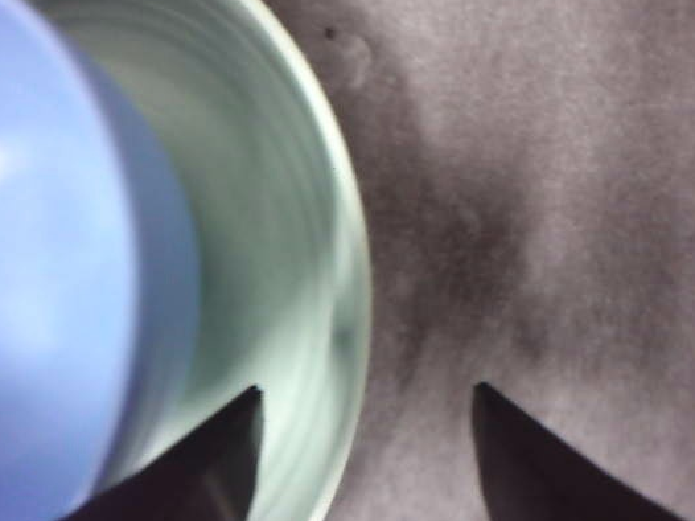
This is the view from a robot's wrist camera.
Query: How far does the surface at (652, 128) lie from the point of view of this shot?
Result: 134 millimeters.
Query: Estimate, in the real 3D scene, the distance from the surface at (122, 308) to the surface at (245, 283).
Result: 32 millimeters.
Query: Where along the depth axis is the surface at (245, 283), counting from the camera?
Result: 162 millimeters.
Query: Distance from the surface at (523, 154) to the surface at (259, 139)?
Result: 69 millimeters.
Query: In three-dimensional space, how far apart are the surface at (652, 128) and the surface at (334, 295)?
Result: 82 millimeters.
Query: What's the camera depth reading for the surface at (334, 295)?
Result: 141 millimeters.
